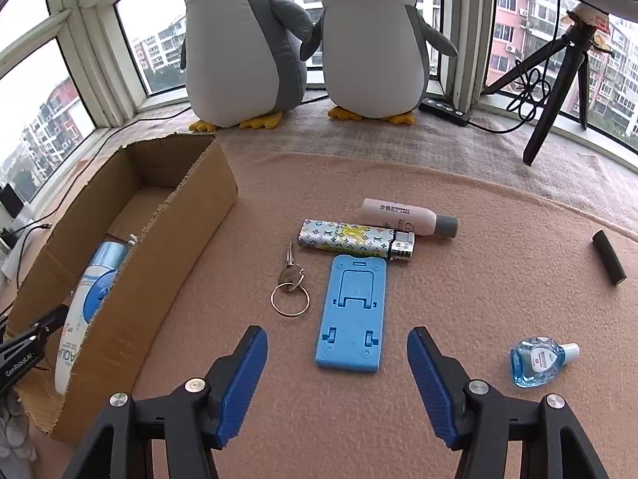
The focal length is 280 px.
Q: For someone opposite the camera, to bring the small blue dropper bottle at x=538, y=359 closer to the patterned lighter at x=353, y=237, should I say move it to your left or right?
A: right
Q: If every pixel's y is replaced by the image height minus y, which side of the small blue dropper bottle at x=538, y=359 does the patterned lighter at x=353, y=237 land on, left or right?
A: left
